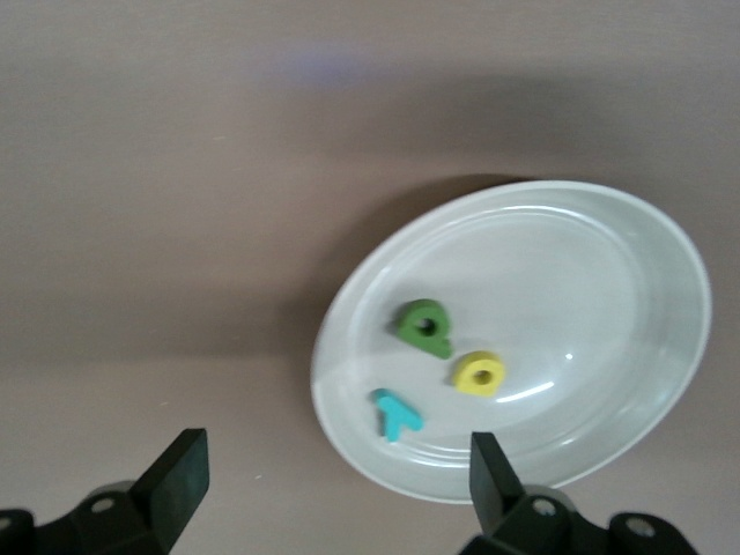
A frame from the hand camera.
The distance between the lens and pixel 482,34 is 0.175 m.
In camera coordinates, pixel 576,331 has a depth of 0.240 m.
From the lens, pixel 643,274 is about 0.219 m away.
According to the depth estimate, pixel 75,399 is 0.239 m from the camera.
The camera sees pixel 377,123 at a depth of 0.187 m.
